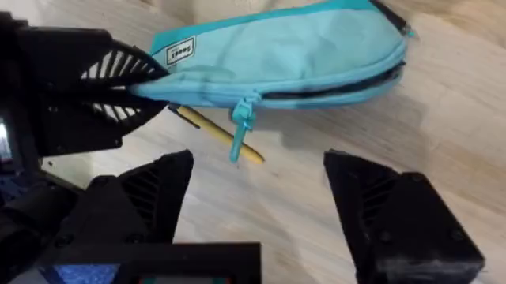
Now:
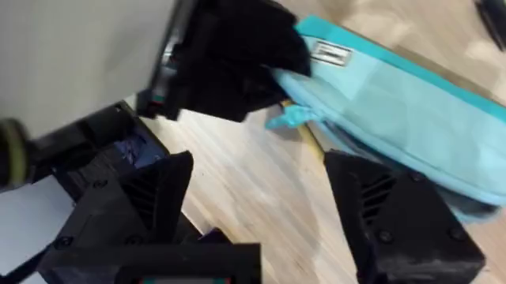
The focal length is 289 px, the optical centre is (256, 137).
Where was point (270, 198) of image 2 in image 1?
[224, 207]
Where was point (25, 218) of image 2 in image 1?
out of view
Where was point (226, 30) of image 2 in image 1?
[40, 68]
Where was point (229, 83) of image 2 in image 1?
[78, 114]
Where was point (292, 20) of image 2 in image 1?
[105, 36]
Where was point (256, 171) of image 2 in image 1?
[198, 188]
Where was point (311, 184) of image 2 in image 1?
[249, 178]
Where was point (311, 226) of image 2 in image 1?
[270, 217]
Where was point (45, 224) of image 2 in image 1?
out of view
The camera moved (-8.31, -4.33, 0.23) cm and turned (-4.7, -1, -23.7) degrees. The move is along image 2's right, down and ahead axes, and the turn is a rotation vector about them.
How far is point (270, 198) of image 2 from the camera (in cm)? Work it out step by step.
Same point in image 1: (224, 207)
Lens distortion: small
Without the rotation = (224, 207) rotated by (4.7, 1, 23.7) degrees = (209, 166)
Shift in x = 209 - 270 = -61 px
Pixels from centre = 209 - 256 = -47 px
Depth = (focal length · move right - pixels from centre · move ahead) / shift = (289 · (-8.31) - (-47) · 0.23) / (-61) = (-2401.59 - (-10.81)) / (-61) = -2390.78 / (-61) = 39.2 cm
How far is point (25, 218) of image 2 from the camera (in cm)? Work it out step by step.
Same point in image 1: out of view, so can't triangulate
Estimated depth ≈ 184.2 cm
